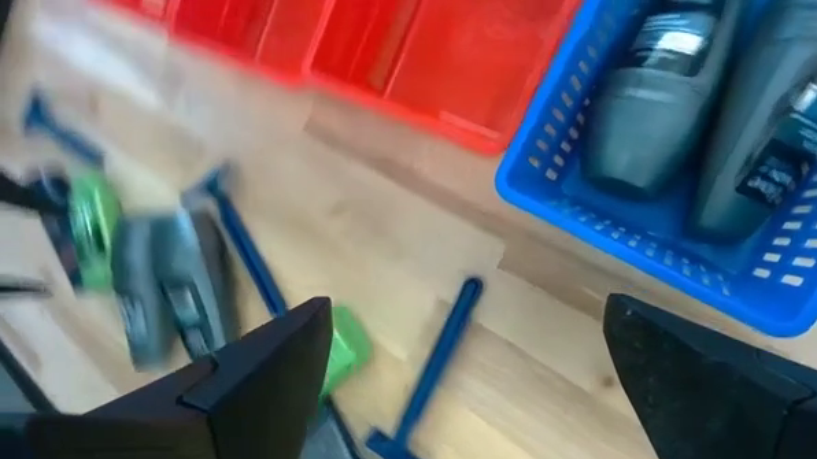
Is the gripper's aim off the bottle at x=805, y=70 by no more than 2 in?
No.
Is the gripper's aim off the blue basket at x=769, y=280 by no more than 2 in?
No.
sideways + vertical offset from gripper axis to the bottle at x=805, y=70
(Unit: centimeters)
Right 11.4 cm / up 5.8 cm.
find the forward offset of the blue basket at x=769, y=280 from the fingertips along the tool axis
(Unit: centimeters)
Approx. 5.5 cm.
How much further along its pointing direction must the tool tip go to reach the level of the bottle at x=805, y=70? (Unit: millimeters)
Approx. 65 mm.
